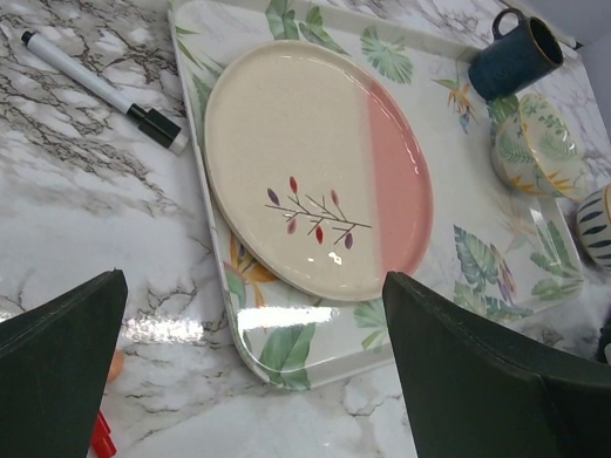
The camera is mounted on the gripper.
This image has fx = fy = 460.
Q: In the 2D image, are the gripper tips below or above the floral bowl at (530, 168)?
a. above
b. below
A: b
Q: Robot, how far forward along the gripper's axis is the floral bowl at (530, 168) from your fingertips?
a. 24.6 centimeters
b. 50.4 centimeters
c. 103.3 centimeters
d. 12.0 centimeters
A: a
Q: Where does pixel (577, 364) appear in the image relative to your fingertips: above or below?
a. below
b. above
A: a
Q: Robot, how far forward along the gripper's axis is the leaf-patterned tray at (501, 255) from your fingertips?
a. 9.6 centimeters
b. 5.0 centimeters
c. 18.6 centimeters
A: c
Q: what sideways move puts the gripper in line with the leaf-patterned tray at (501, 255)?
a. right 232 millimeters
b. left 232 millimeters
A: a
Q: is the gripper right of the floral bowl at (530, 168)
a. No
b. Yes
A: a
